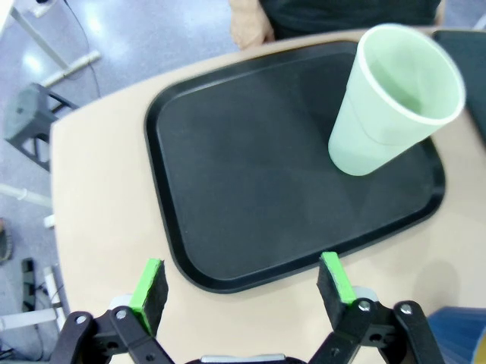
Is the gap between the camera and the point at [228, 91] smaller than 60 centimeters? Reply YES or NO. YES
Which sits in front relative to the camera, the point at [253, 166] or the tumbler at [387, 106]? tumbler at [387, 106]
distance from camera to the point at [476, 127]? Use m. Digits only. 0.306
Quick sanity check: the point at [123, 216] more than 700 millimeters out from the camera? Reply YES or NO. NO
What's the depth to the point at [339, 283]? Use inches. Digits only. 4.3
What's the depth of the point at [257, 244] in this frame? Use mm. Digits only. 289
